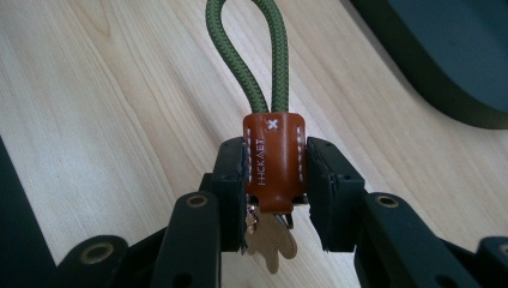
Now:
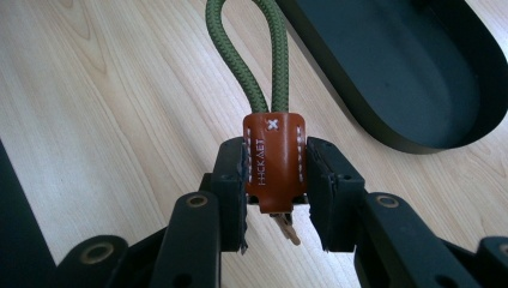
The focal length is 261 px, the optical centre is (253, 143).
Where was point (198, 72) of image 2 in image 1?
hidden
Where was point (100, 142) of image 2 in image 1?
[103, 115]
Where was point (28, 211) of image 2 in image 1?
[21, 196]
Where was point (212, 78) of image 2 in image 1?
[235, 39]
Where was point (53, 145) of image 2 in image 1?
[49, 120]
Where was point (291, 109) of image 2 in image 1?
[332, 75]
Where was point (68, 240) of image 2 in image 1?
[68, 231]
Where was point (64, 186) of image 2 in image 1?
[62, 167]
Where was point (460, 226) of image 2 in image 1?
out of view
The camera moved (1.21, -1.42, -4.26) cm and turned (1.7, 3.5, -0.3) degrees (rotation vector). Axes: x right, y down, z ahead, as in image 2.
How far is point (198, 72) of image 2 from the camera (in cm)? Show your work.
In image 1: hidden, so can't triangulate
Depth by eye ~ 24.8 cm
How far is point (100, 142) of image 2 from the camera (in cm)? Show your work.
In image 1: (103, 115)
Lens distortion: small
Corrected for the turn = (103, 115) rotated by (-1.7, -3.5, 0.3) degrees = (82, 121)
Shift in y = 121 - 142 = -21 px
Pixels from centre = 121 - 143 = -22 px
Depth = (focal length * move down - pixels from centre * move ahead) / shift = (261 * (-1.42) - (-22) * (-4.26)) / (-21) = (-370.62 - 93.72) / (-21) = -464.34 / (-21) = 22.1 cm
